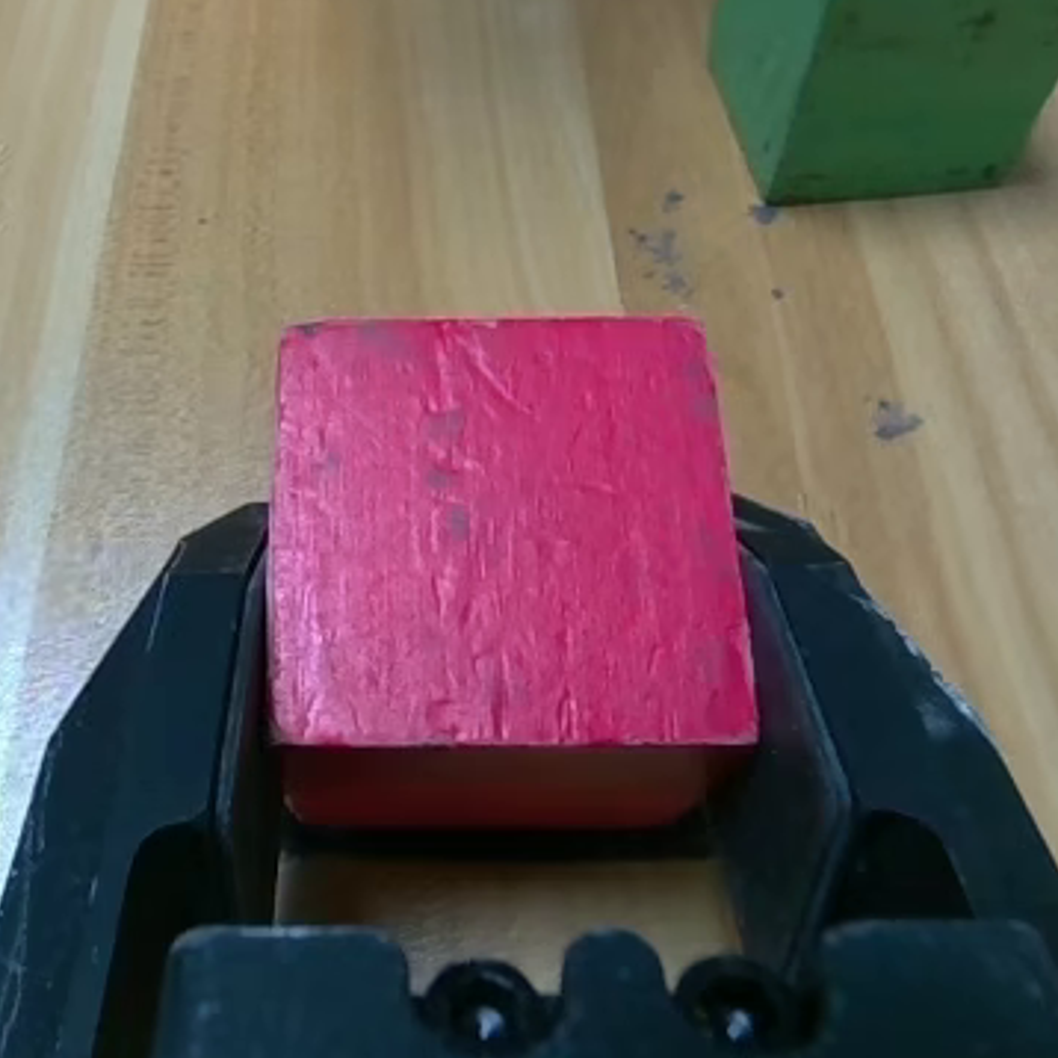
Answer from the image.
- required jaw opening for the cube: 0.043 m
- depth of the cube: 0.106 m
